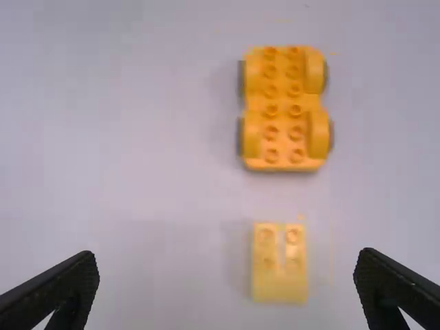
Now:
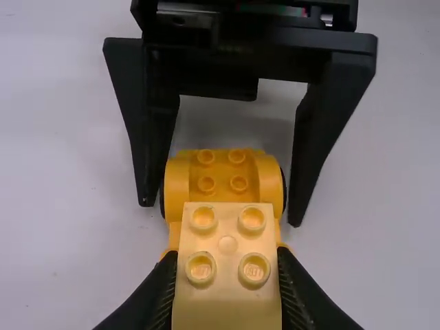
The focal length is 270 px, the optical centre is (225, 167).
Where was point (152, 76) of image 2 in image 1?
out of view
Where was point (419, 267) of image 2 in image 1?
[417, 124]
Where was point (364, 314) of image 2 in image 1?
[372, 153]
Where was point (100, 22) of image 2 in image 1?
out of view
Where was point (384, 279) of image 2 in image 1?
[390, 132]
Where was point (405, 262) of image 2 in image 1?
[407, 121]
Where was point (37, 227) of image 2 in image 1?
[152, 110]
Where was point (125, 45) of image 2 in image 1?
moved
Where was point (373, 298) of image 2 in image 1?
[380, 143]
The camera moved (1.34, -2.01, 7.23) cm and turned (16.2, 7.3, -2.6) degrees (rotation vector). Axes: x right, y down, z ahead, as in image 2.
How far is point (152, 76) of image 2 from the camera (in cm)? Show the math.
Same point in image 1: out of view, so can't triangulate
Depth ≈ 11.9 cm
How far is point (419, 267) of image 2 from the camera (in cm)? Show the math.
Same point in image 1: (417, 124)
Lens distortion: small
Without the rotation = (417, 124) rotated by (-16.2, -7.3, 2.6) degrees = (369, 209)
Shift in y = 209 − 267 = -58 px
Pixels from centre = 209 − 167 = 42 px
Depth = (focal length × move down − pixels from centre × move ahead) / shift = (270 × (-2.01) − 42 × 7.23) / (-58) = (-542.7 − 303.66) / (-58) = -846.36 / (-58) = 14.6 cm
